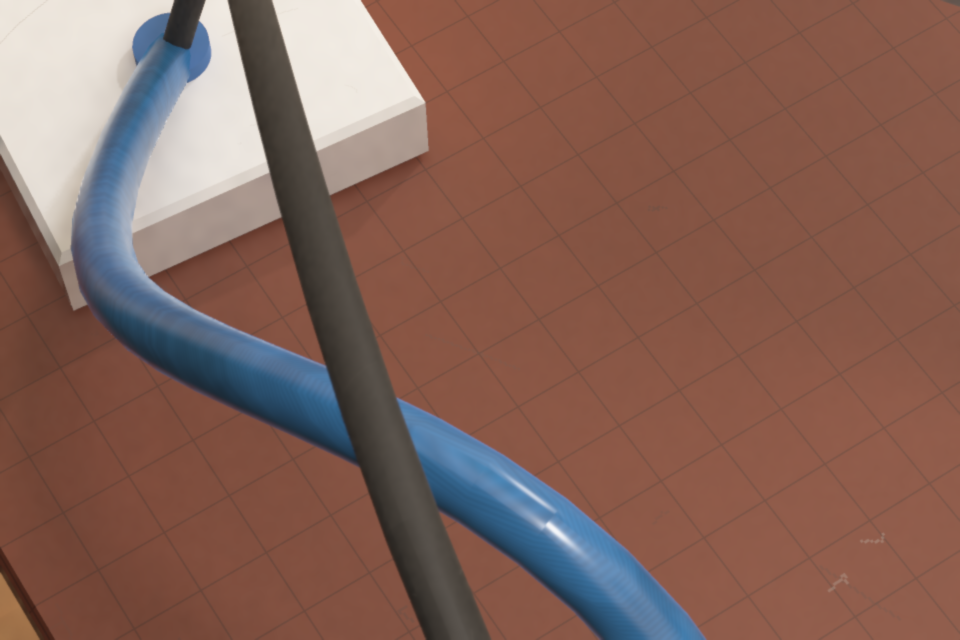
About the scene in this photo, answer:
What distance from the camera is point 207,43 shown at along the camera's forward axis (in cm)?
61.0

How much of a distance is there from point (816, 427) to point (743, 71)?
0.108m

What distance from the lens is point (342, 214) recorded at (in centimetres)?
62.0

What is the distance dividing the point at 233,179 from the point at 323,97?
0.107ft

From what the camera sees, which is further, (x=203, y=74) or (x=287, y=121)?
(x=203, y=74)

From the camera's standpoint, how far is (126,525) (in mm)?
577

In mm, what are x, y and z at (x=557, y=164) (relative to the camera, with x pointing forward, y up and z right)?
(626, 41, 20)

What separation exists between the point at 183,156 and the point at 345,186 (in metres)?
0.046

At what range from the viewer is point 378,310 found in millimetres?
605

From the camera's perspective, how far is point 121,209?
0.514 meters

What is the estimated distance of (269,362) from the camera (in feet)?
1.317

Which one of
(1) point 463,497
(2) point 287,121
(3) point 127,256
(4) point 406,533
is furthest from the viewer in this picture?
(3) point 127,256

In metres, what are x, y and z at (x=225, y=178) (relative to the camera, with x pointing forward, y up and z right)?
(0.595, 0.035, -0.063)

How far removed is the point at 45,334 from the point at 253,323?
5.3 cm

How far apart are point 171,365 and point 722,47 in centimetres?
26.5

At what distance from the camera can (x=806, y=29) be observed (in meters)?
0.646

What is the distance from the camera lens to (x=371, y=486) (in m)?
0.300

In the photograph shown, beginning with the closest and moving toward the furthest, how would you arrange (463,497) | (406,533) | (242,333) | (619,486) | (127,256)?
(406,533) < (463,497) < (242,333) < (127,256) < (619,486)

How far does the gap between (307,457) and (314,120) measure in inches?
3.38

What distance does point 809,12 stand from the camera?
649 mm

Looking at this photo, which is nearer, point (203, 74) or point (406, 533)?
point (406, 533)

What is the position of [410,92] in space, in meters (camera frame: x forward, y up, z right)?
(0.607, 0.058, -0.018)

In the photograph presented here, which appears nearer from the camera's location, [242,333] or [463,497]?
[463,497]
